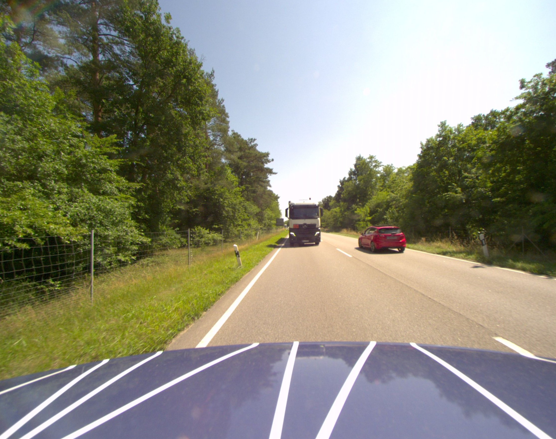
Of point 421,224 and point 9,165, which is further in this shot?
point 421,224

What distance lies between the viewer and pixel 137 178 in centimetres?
1646

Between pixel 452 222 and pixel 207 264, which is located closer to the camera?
pixel 207 264

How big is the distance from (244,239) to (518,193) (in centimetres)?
2999

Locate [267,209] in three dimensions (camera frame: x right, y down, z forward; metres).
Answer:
(-2.48, -2.53, 60.68)

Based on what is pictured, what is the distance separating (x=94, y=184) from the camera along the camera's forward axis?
997 cm

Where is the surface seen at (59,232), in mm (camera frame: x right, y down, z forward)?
(-5763, 375, 6572)

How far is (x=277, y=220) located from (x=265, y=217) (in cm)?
1348

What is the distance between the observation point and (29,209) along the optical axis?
6616 millimetres

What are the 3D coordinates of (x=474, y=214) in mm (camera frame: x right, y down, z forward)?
(14218, -356, 15306)

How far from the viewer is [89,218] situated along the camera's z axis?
812 cm

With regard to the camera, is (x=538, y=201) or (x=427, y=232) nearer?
(x=538, y=201)

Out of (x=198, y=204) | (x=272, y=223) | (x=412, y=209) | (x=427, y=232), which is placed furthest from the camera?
(x=272, y=223)

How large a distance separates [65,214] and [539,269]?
15080 millimetres

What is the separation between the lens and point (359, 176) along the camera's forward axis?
5486 cm

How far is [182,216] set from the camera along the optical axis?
24743 millimetres

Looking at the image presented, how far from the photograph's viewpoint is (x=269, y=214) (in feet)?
198

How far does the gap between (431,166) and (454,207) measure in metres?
8.44

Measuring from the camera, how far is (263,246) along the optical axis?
61.3 ft

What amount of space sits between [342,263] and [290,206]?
887 centimetres

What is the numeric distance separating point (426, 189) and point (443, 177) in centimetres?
296

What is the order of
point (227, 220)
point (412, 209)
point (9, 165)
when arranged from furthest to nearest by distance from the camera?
point (227, 220) > point (412, 209) > point (9, 165)

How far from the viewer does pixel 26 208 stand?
21.6 ft
